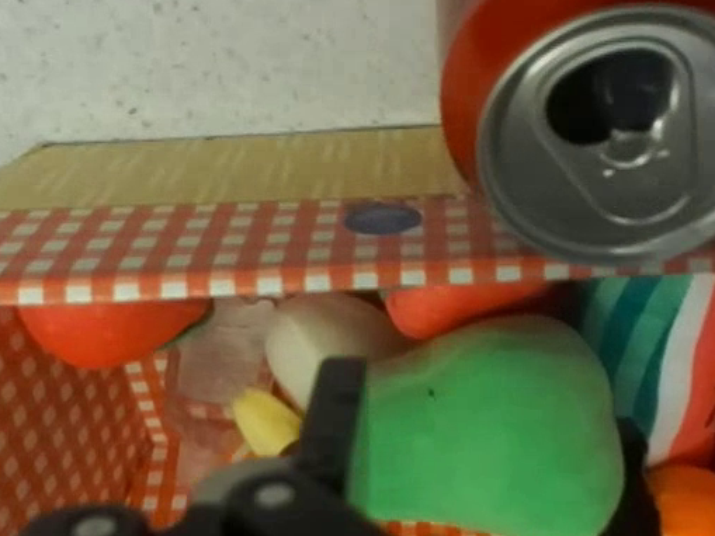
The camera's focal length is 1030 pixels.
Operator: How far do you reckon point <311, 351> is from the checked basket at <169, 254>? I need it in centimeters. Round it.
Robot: Approximately 11 centimeters.
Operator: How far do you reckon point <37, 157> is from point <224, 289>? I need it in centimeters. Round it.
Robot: Approximately 11 centimeters.
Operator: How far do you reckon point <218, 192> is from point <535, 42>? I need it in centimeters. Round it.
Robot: Approximately 13 centimeters.
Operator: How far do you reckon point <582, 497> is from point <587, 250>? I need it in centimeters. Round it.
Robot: Approximately 10 centimeters.
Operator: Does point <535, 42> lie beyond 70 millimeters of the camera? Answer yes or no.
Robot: Yes.
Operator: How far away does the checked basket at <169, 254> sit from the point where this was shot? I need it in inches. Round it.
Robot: Roughly 10 inches from the viewpoint.
